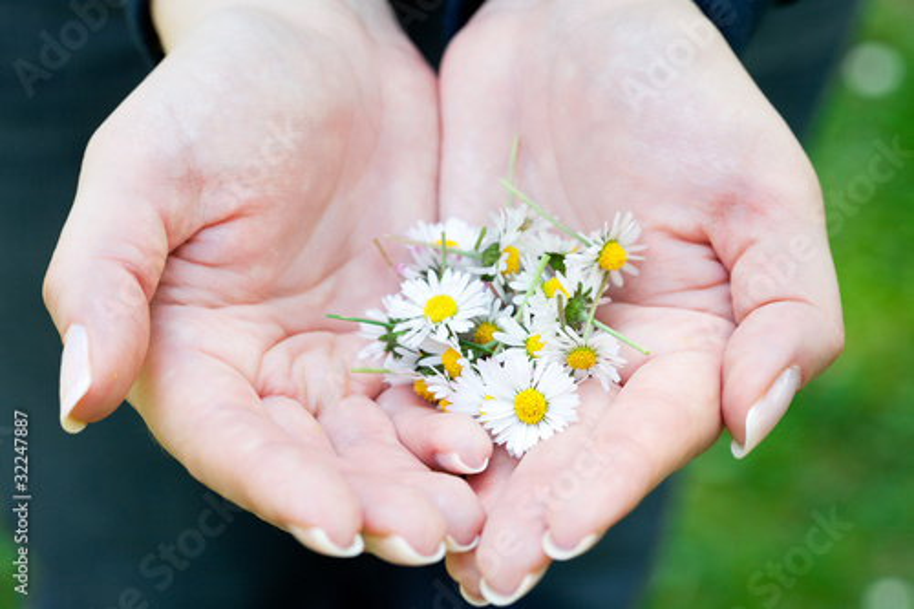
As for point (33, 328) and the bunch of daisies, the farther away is point (33, 328).
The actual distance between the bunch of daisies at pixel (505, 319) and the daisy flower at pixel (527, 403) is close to 2.6 cm.
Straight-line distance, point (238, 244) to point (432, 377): 5.1 cm.
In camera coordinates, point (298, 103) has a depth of 32.6 cm.
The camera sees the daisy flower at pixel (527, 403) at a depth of 29.6 cm.
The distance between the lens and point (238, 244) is 30.7 cm.
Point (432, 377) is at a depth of 30.8 cm.
